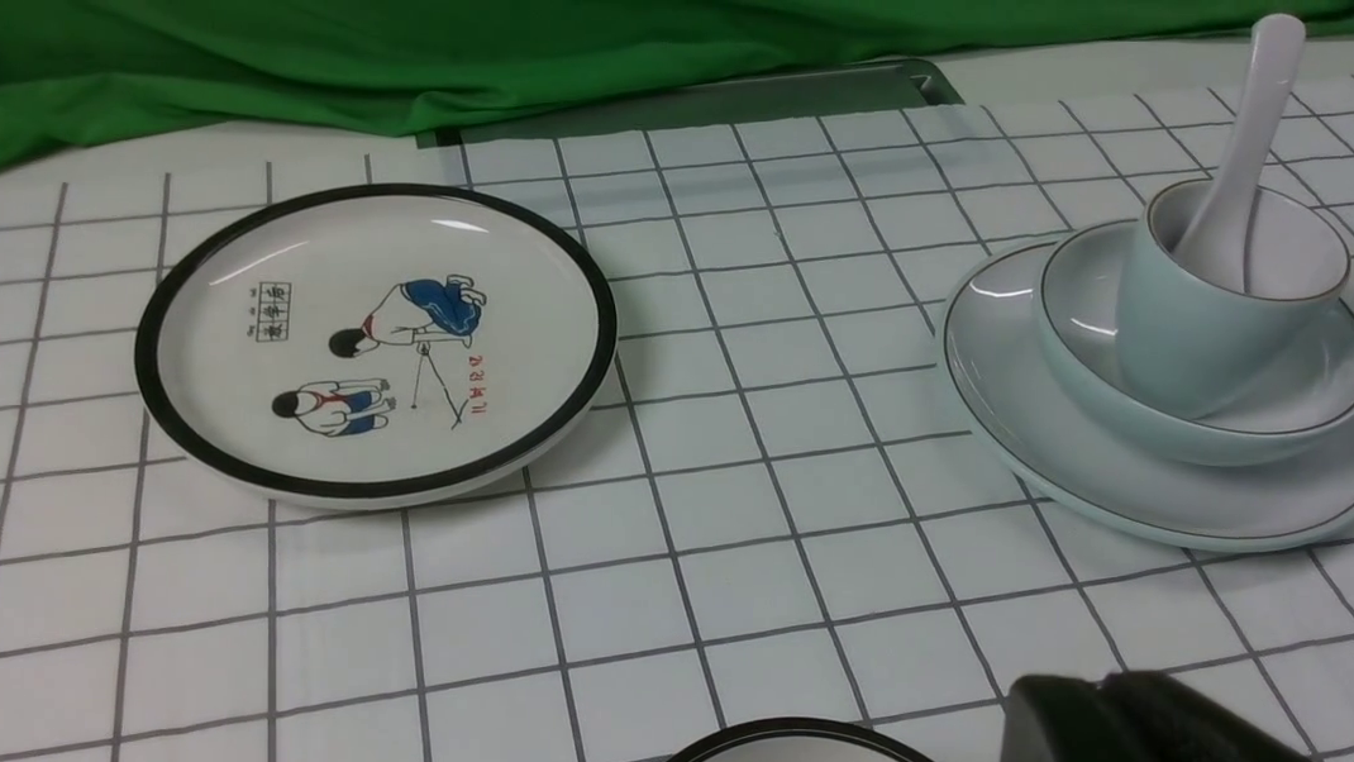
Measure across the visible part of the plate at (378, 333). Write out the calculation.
True size: about 18.6 cm
Opposite edges: (136, 346), (614, 346)
Apparent size = 614 - 136 = 478 px
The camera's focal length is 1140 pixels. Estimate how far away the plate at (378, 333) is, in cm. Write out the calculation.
Distance from the camera = focal length * true size / apparent size = 1140 * 18.6 / 478 = 44.4 cm
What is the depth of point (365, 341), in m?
0.478
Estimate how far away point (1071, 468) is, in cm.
44.4
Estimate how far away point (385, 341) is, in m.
0.479
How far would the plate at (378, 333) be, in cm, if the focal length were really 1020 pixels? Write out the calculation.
Distance from the camera = focal length * true size / apparent size = 1020 * 18.6 / 478 = 39.7 cm
